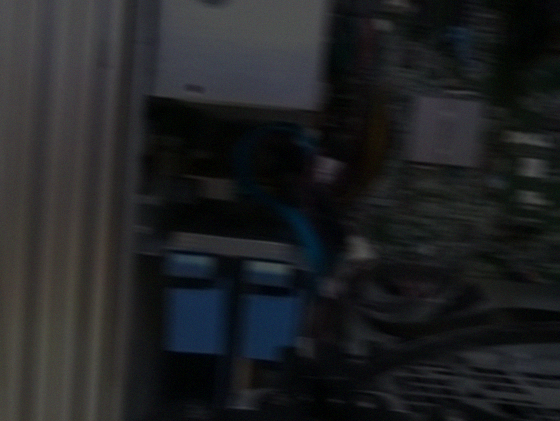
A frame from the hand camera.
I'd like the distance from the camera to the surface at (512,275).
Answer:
That's 333 mm.
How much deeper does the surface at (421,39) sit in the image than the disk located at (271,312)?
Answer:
That's about 118 mm.
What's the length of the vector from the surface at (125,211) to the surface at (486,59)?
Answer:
approx 247 mm
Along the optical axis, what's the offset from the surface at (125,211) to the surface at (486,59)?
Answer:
It's 135 mm farther away.
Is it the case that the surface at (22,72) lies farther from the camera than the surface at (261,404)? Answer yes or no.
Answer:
Yes.
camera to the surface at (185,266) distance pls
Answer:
The surface at (185,266) sits about 196 mm away.
